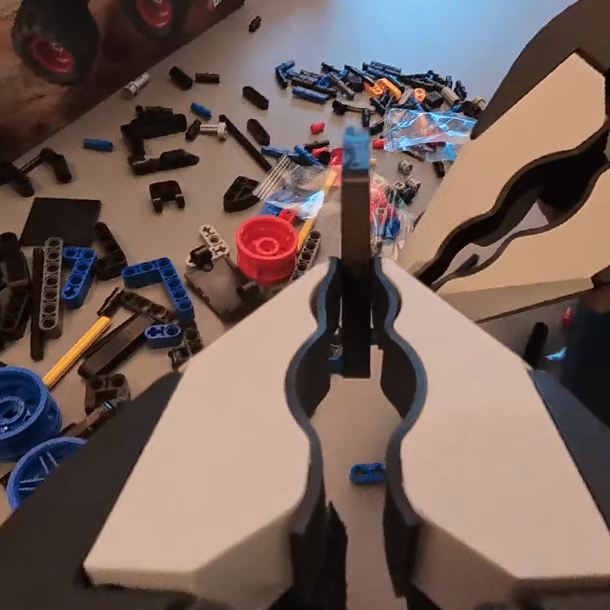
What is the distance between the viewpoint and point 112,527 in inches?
2.79

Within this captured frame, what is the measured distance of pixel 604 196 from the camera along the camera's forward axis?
154mm

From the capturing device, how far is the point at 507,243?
0.162 metres

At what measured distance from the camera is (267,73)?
40.3cm

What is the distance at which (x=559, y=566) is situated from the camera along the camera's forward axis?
2.38 inches

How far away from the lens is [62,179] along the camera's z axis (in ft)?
1.024

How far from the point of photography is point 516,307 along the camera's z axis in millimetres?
162

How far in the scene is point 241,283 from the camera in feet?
0.905

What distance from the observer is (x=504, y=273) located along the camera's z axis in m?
0.160
